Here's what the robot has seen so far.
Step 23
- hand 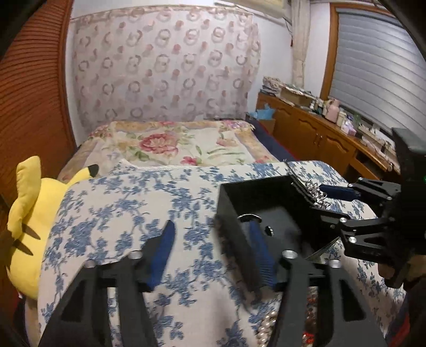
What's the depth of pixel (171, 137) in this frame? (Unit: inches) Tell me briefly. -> Depth: 42.2 in.
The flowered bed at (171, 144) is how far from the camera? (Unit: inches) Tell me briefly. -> Close to 38.9 in.
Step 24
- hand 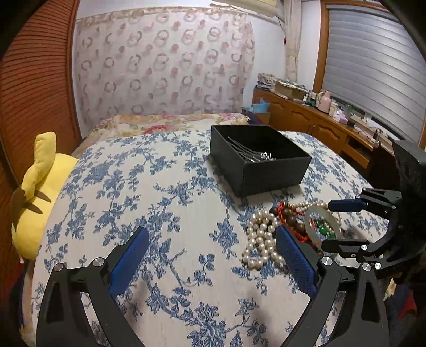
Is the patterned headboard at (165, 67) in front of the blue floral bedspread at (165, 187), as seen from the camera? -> no
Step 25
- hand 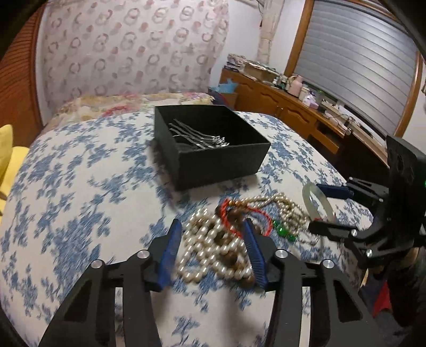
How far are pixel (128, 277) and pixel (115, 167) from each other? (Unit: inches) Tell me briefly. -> Around 6.9 in, point to point.
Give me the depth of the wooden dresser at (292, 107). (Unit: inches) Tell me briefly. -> It's 49.2 in away.
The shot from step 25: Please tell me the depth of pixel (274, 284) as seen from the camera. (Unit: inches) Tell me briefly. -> Somewhere near 2.4 in.
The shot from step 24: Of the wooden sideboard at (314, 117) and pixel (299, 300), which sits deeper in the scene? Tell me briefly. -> The wooden sideboard at (314, 117).
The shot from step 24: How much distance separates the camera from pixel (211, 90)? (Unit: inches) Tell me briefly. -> Its depth is about 75.5 in.
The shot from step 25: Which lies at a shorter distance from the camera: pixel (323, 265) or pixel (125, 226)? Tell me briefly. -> That's pixel (323, 265).
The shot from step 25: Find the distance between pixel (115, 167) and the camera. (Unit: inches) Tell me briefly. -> Maybe 7.6 in.
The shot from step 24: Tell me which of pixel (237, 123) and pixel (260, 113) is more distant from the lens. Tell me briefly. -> Pixel (260, 113) is the more distant one.
